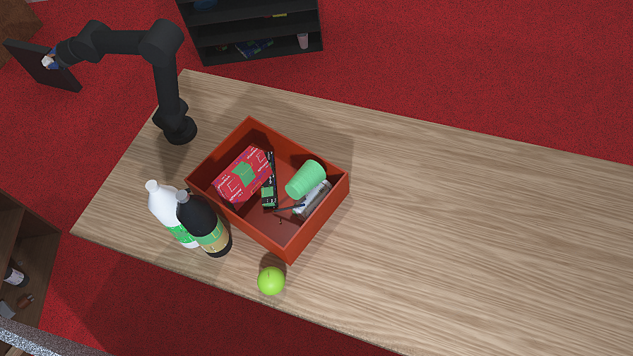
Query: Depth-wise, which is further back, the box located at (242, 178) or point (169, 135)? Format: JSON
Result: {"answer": "point (169, 135)"}
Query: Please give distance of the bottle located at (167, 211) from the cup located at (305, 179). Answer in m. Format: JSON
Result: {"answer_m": 0.39}
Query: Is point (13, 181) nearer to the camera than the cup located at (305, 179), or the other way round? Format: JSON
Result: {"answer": "cup located at (305, 179)"}
